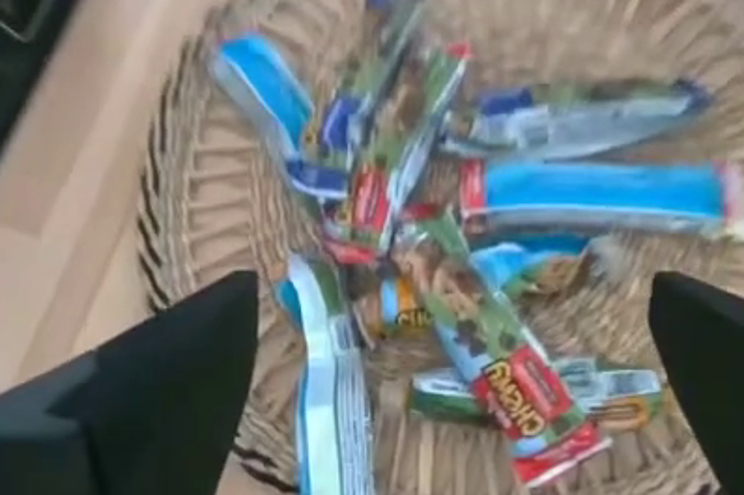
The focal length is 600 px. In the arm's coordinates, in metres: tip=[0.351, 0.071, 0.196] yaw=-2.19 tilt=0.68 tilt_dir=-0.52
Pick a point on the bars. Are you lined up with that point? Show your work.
Bars: at (492, 256)
Going straight down, the gripper lands at: (453, 368)
Gap right in the image ≈ 0.021 m
Gap up in the image ≈ 0.052 m
Image right, in the arm's axes = (cos(yaw), sin(yaw)) = (cos(-2.19), sin(-2.19)) = (-0.580, -0.814)
Image up, in the arm's axes = (-sin(yaw), cos(yaw)) = (0.814, -0.580)
Move = gap right * image right + gap up * image up = 0.021 * (-0.580, -0.814) + 0.052 * (0.814, -0.580) = (0.030, -0.047) m
New position = tip + move = (0.351, 0.071) + (0.030, -0.047) = (0.381, 0.024) m
Distance to move = sqrt(0.030^2 + (-0.047)^2) = 0.056 m
Lined up (within 0.02 m)? 0.056 >= 0.02, so no
